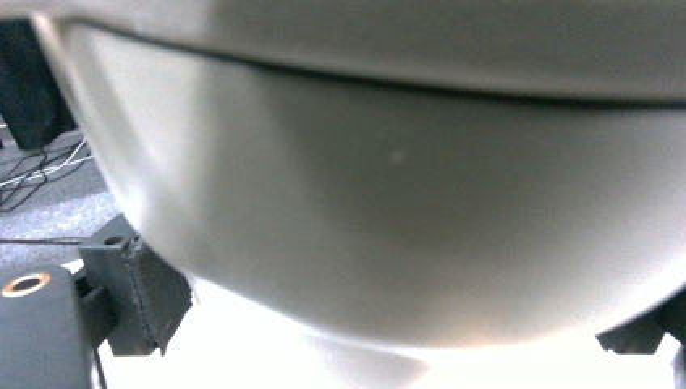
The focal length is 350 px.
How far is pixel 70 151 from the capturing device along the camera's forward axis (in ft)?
5.533

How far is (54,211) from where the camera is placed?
135.8 cm

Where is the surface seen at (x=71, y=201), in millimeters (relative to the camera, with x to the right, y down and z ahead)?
(-1096, 32, 1413)

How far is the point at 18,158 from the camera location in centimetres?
160.4

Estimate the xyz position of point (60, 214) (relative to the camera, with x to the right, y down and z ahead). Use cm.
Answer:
(-108.8, 8.1, 134.5)

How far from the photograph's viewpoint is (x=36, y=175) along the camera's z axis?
4.980 ft

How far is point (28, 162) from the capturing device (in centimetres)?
158.5

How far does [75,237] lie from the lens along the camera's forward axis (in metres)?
1.261

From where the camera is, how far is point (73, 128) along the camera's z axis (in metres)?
1.799

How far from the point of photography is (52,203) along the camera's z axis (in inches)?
54.93

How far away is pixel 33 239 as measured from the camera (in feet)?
4.074
